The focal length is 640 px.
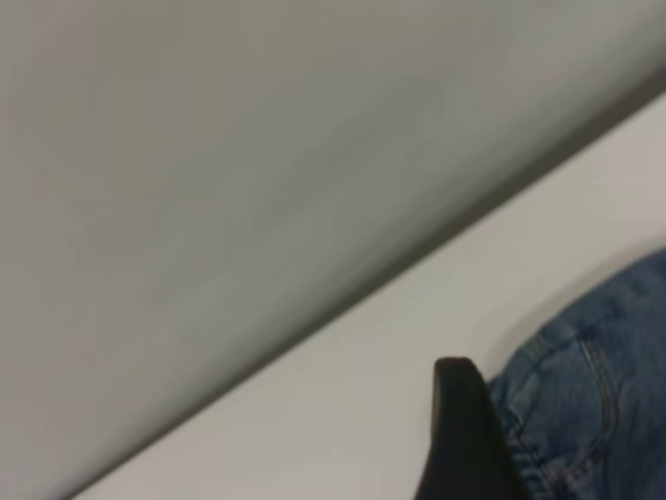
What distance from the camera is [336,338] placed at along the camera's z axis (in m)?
0.541

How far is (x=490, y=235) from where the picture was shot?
1.692ft

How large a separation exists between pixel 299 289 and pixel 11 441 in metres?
0.257

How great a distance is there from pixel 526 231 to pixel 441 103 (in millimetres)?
124

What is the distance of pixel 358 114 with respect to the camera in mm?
430

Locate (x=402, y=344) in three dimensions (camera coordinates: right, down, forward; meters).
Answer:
(0.051, 0.071, 0.517)

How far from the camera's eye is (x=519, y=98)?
50.2cm

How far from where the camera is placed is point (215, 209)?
43.2 cm

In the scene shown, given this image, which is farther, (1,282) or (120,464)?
(120,464)

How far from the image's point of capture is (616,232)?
0.480 metres

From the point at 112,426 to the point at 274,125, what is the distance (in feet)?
1.059

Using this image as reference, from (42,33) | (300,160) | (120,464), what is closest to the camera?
(42,33)

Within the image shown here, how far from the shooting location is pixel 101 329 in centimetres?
46.7

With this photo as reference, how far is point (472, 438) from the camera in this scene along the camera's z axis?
0.313ft

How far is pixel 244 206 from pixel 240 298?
0.101 meters

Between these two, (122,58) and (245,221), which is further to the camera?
(245,221)

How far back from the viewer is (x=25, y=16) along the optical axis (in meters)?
0.288

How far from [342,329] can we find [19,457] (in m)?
0.287

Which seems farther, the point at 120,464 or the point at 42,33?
the point at 120,464

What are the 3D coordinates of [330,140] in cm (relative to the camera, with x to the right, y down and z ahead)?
(-0.7, -8.0, 43.5)

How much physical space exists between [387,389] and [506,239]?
0.153 metres

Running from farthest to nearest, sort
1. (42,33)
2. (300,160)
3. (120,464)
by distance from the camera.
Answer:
1. (120,464)
2. (300,160)
3. (42,33)

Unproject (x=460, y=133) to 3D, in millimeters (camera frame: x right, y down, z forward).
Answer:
(94, -96, 499)
